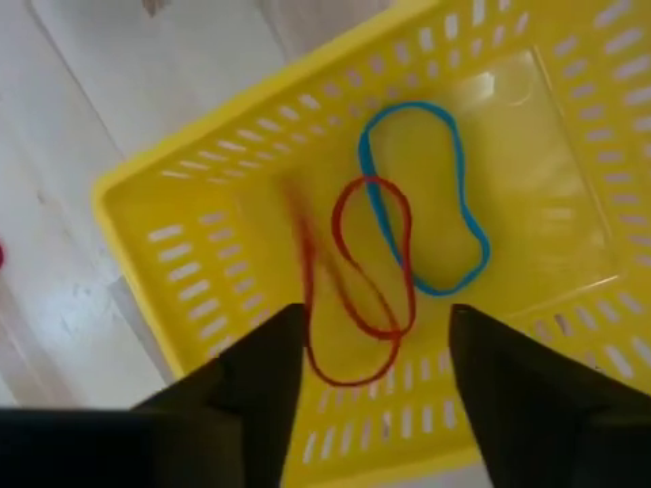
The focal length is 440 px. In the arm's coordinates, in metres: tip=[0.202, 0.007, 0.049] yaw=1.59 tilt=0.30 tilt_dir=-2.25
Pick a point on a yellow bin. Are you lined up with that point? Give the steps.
Yellow bin: pixel (133, 204)
Going straight down, the gripper lands at: (401, 269)
Error right in the picture ≈ -0.077 m
Error up in the picture ≈ 0.027 m
Picture right, in the arm's axes = (cos(yaw), sin(yaw)) = (cos(1.59), sin(1.59)) = (-0.019, 1.000)
Picture up, in the arm's axes = (-sin(yaw), cos(yaw)) = (-1.000, -0.019)
Move = error right · picture right + error up · picture up = -0.077 · (-0.019, 1.000) + 0.027 · (-1.000, -0.019) = (-0.026, -0.078) m
Target = tip + move = (0.202, 0.007) + (-0.026, -0.078) = (0.176, -0.071) m
Distance to move = √((-0.026)² + (-0.078)²) = 0.082 m
Lined up (within 0.02 m)? 0.082 ≥ 0.02, so no
